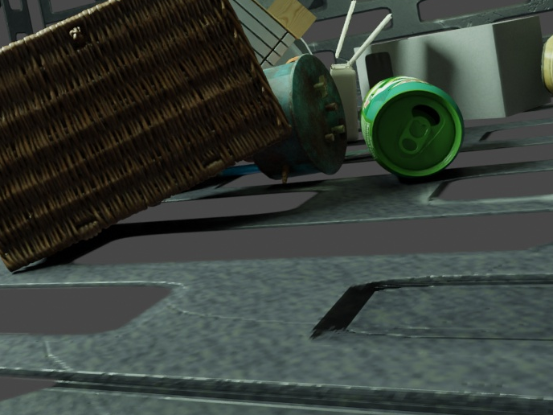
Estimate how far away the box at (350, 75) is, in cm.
97.8
